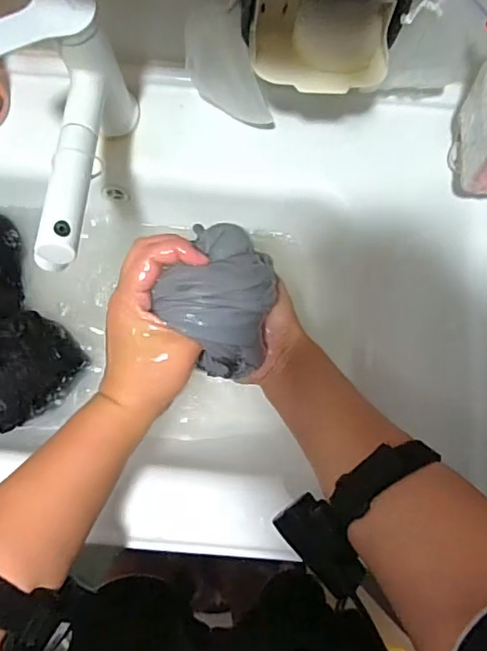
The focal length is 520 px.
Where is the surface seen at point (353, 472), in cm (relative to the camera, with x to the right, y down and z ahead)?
(7.2, 9.7, 34.3)

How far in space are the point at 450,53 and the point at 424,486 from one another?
1.304 ft

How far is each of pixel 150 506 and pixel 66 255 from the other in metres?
0.24

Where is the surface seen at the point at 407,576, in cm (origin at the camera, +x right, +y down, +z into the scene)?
(9.6, 14.6, 30.3)

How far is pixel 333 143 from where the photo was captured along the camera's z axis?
551mm

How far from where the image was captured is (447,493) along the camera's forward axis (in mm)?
320

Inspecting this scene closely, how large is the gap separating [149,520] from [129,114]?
0.40 metres

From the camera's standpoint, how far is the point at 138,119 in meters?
0.54

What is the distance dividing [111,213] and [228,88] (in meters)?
0.19

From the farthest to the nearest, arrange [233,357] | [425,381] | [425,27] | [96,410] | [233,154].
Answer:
[233,154]
[425,381]
[425,27]
[233,357]
[96,410]

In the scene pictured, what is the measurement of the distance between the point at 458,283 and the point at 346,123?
0.663 feet

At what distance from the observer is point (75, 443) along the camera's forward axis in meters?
0.32

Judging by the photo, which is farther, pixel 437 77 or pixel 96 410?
pixel 437 77

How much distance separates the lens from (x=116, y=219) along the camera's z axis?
58.6 centimetres

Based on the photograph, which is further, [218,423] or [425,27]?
[218,423]

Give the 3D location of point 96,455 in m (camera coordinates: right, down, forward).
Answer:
(-0.093, 0.082, 0.324)

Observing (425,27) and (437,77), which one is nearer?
(425,27)

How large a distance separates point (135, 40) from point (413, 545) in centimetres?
51.8

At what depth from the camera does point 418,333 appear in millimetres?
511

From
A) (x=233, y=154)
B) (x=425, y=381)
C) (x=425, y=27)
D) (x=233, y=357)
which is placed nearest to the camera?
(x=233, y=357)

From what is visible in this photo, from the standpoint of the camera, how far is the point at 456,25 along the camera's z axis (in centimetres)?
46.4

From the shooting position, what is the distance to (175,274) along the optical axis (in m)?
0.33

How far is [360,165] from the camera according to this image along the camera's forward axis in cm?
54.7
